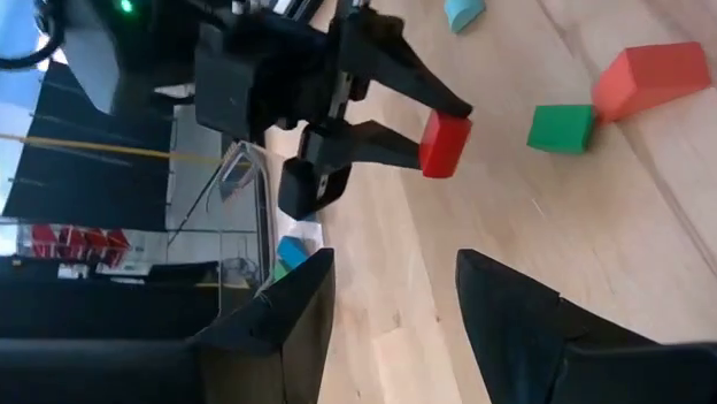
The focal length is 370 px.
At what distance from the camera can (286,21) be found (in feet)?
0.760

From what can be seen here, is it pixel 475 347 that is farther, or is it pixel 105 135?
pixel 105 135

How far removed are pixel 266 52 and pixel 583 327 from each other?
189mm

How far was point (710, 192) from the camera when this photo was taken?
19.5 centimetres

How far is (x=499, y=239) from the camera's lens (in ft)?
0.957

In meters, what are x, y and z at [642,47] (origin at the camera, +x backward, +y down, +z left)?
(-0.213, -0.090, -0.166)

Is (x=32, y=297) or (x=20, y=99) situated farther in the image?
(x=20, y=99)

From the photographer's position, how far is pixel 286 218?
0.595 metres

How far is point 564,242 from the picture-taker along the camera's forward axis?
25.1cm

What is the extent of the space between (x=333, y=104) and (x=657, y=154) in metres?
0.199

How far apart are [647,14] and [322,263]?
0.904 ft

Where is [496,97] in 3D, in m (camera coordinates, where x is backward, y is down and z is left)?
(-0.318, -0.089, -0.119)

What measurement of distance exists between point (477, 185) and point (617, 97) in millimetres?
122

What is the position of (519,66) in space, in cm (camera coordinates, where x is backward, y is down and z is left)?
(-30.4, -11.1, -13.3)

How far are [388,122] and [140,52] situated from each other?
27.5 cm

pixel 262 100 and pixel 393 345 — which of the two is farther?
pixel 393 345

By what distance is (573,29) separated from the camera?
273 millimetres

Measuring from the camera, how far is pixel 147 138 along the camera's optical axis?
12.592 feet

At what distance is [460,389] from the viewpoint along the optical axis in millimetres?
296

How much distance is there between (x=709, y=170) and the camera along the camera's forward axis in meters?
0.197

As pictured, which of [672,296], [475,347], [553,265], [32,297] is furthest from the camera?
[32,297]

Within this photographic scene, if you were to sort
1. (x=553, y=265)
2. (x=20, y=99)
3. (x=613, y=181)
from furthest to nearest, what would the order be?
(x=20, y=99)
(x=553, y=265)
(x=613, y=181)

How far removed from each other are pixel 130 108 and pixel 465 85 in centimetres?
27.2
